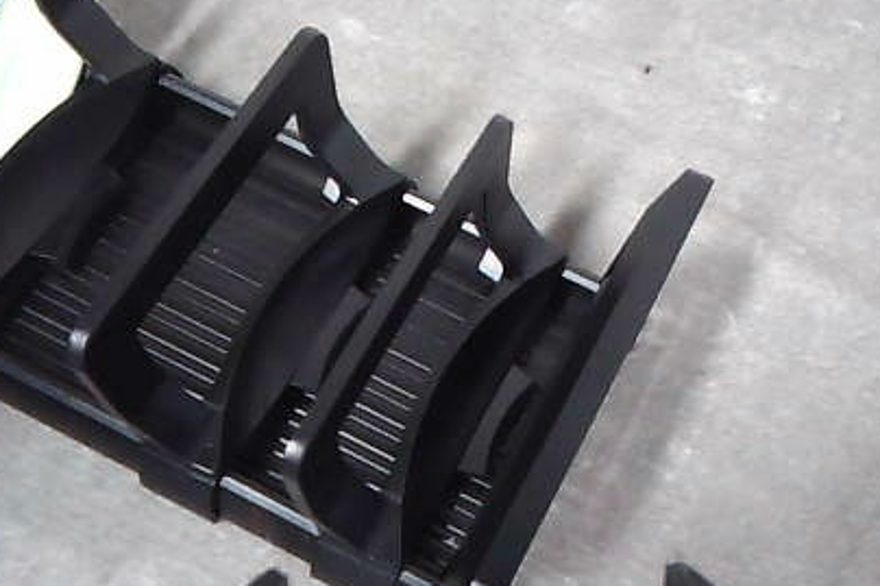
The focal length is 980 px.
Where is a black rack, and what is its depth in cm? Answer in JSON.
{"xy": [343, 362], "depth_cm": 21.3}
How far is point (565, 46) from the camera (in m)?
0.353
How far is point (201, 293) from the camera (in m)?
0.298
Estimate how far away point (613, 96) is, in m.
0.345
